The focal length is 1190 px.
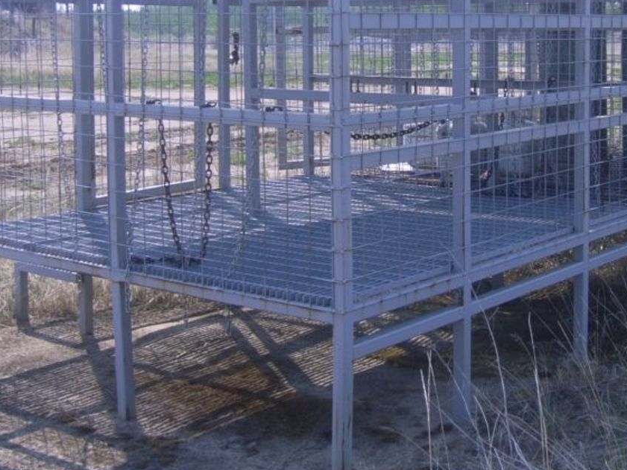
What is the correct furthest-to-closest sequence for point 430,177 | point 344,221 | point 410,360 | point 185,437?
point 430,177, point 410,360, point 185,437, point 344,221

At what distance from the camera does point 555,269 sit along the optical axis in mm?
6519

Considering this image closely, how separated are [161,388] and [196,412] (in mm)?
440

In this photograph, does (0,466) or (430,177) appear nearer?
(0,466)

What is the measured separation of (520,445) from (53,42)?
3.01 meters

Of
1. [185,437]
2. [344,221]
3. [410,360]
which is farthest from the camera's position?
[410,360]

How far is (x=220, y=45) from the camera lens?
686 centimetres

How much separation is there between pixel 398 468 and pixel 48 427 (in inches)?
69.4

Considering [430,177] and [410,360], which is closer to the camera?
[410,360]

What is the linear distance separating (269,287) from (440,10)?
8.90ft

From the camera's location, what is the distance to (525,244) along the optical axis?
6.05 m

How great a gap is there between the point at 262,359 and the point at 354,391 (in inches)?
28.0

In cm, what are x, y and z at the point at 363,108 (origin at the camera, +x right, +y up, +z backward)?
(29, 74, -694)

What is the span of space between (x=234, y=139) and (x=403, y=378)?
651 cm

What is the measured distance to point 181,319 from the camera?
773 centimetres

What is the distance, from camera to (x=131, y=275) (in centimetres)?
578

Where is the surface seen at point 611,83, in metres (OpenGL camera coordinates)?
(1.73, 0.87, -6.73)

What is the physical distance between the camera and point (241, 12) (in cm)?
759

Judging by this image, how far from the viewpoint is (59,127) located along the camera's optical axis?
6.32 m

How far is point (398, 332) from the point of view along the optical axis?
5.15 meters

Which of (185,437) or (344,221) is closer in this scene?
(344,221)

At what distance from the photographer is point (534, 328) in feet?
24.2

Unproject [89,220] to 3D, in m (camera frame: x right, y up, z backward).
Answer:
(-1.23, 0.09, -6.79)
